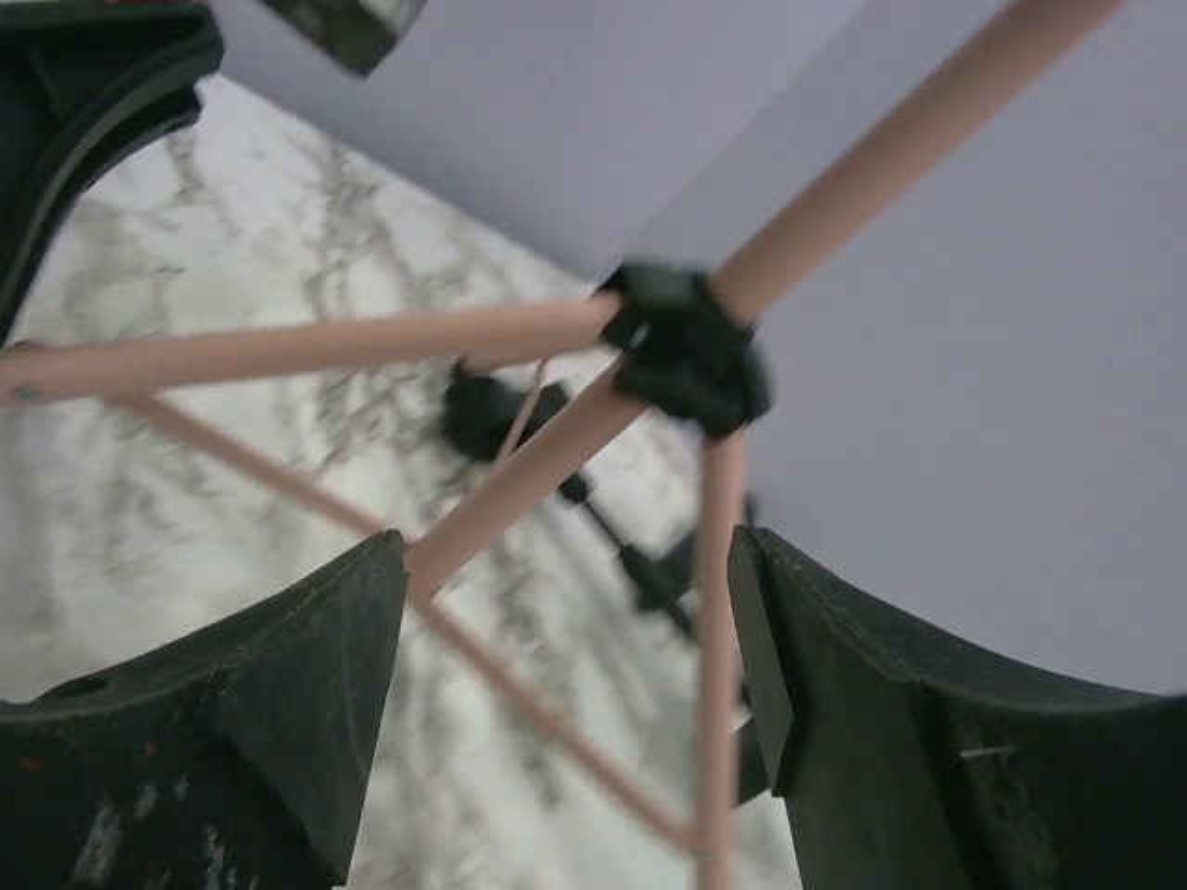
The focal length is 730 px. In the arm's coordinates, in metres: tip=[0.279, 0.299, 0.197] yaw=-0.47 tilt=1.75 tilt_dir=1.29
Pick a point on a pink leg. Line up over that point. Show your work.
Pink leg: pixel (724, 492)
Spot straight below the gripper: (162, 859)
Error right in the image ~ 0.058 m
Error up in the image ~ 0.065 m
Image right, in the arm's axes = (cos(yaw), sin(yaw)) = (cos(-0.47), sin(-0.47)) = (0.892, -0.453)
Image up, in the arm's axes = (-sin(yaw), cos(yaw)) = (0.453, 0.892)
Move = error right * image right + error up * image up = 0.058 * (0.892, -0.453) + 0.065 * (0.453, 0.892) = (0.081, 0.032) m
Target = tip + move = (0.279, 0.299) + (0.081, 0.032) = (0.360, 0.331) m
Distance to move = sqrt(0.081**2 + 0.032**2) = 0.087 m
Lined up before the move (within 0.02 m)? 0.087 >= 0.02, so no
